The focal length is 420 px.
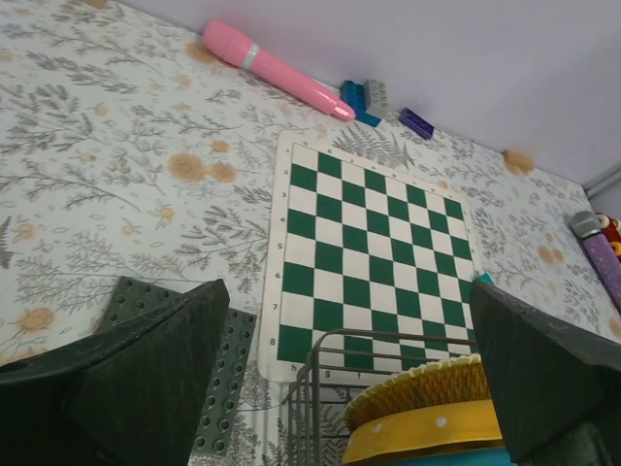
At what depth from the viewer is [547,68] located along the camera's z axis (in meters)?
0.647

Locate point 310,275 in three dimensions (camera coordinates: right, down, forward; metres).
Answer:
(0.002, 0.048, 0.475)

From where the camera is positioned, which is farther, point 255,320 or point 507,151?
point 507,151

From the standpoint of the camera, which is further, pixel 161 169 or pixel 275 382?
pixel 161 169

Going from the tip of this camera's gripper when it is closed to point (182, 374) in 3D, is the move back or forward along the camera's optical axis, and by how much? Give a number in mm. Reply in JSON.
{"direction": "back", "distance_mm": 34}

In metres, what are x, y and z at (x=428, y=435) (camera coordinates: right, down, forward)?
(0.076, 0.131, 0.261)

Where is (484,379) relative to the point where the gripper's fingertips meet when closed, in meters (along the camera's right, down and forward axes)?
(0.111, 0.083, 0.134)

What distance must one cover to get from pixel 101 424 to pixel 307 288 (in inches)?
15.24

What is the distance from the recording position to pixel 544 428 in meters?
0.086

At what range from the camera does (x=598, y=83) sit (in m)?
0.670

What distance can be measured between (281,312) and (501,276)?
0.376 meters

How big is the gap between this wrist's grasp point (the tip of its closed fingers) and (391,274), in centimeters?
39.1

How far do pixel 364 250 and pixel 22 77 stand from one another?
411 millimetres

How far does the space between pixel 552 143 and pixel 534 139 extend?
1.86 inches

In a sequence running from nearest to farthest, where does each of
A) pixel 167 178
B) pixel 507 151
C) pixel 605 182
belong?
pixel 167 178 < pixel 507 151 < pixel 605 182

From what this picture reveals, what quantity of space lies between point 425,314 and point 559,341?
45.1 cm

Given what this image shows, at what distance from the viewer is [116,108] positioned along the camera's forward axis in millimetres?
483

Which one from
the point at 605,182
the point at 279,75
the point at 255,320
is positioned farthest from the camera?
the point at 605,182

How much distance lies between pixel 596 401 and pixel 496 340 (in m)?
0.050

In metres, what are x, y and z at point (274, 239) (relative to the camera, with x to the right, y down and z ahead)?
(-0.040, 0.007, 0.479)

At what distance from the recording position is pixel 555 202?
2.686ft

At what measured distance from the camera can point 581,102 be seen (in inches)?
27.83

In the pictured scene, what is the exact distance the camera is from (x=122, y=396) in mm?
87

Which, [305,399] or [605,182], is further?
[605,182]

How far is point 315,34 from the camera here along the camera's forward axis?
608 mm

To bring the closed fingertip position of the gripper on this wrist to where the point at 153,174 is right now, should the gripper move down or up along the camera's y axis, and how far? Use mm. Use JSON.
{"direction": "up", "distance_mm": 82}

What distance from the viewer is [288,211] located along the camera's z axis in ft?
1.667
